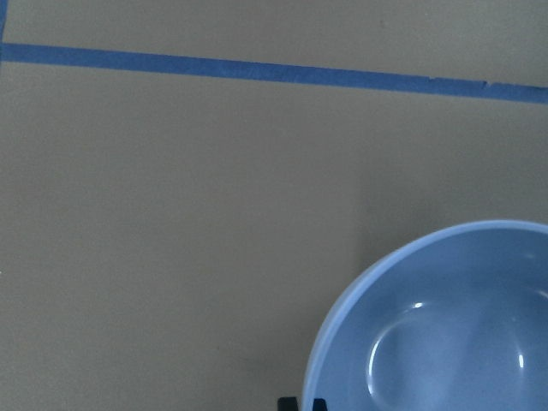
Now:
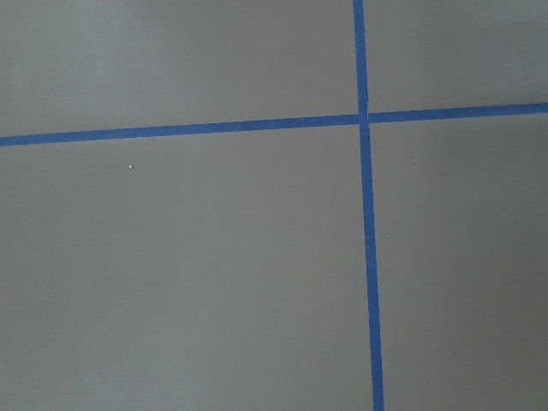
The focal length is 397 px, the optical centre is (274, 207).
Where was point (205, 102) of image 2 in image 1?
out of view
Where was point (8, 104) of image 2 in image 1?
out of view
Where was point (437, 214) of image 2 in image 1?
[98, 241]
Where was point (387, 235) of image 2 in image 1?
[3, 272]
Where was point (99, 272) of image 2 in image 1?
out of view
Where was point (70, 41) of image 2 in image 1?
out of view
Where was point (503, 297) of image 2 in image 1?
[194, 400]
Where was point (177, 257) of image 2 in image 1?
out of view
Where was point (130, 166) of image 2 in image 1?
out of view
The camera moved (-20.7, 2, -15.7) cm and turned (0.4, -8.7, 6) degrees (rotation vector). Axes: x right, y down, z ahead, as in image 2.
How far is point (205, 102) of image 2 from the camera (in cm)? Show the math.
Match in image 1: out of view, so can't triangulate
Depth by eye ≈ 39.8 cm
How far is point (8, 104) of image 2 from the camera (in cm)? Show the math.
Match in image 1: out of view, so can't triangulate
Depth by eye ≈ 41.6 cm
